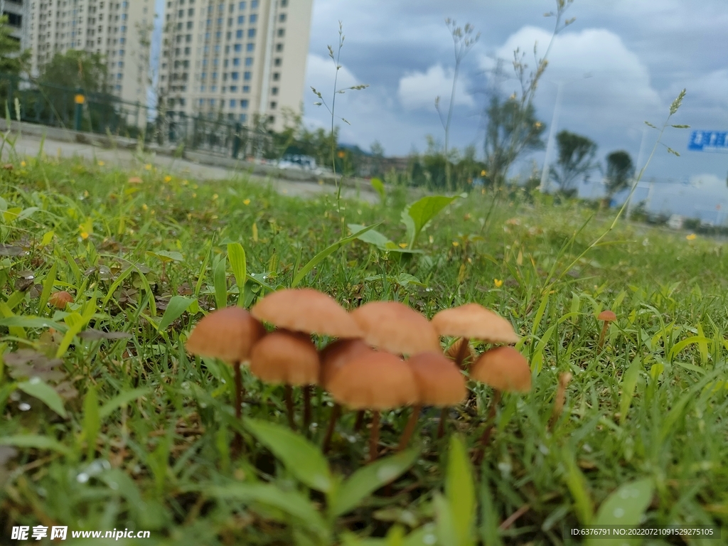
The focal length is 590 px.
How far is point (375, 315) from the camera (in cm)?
14.8
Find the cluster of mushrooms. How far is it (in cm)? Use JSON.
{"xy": [364, 355], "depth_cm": 13.7}
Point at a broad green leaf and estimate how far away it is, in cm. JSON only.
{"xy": [274, 499], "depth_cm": 12.3}
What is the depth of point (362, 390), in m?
0.132
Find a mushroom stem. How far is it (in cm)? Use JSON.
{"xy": [238, 406], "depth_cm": 16.2}
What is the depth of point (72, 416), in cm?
16.3
